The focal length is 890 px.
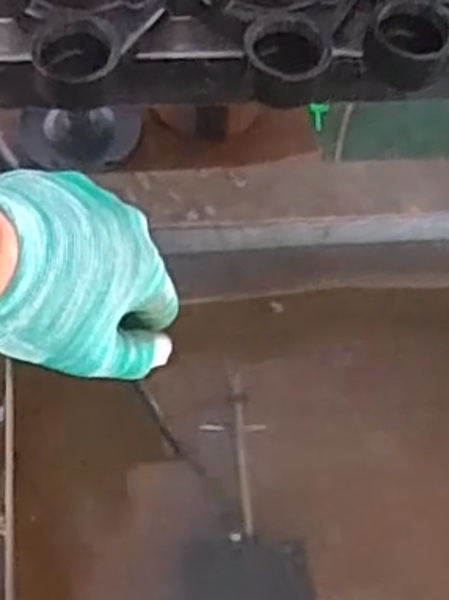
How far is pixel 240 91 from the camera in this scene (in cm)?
61.9

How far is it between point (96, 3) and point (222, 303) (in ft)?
0.728

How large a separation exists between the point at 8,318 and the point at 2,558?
12.3 centimetres

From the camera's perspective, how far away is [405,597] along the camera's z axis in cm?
63.0

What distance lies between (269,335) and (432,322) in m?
0.130

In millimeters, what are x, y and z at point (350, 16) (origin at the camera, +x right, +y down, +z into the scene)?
(84, -189, 587)

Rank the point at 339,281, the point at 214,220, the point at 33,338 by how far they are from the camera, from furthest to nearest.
1. the point at 339,281
2. the point at 214,220
3. the point at 33,338

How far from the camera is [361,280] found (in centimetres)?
63.0

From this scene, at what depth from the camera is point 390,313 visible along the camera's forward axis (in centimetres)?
68.1

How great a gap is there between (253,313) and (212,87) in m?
0.163

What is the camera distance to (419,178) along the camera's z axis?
0.561m

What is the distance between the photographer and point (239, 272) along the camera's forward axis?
0.603m

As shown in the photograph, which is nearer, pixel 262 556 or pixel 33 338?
pixel 33 338

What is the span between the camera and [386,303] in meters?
0.681

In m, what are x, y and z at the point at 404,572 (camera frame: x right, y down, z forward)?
(0.124, 0.189, 0.638)

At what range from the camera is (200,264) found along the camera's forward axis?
581 millimetres

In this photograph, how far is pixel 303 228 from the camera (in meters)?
0.554

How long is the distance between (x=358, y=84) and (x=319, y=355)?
7.84 inches

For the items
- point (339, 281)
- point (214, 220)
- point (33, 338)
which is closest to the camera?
point (33, 338)

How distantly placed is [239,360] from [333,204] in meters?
0.147

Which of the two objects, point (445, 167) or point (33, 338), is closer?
point (33, 338)

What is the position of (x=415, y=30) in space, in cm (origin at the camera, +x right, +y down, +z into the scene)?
(12.6, -17.9, 58.8)

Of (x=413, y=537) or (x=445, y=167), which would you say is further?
(x=413, y=537)
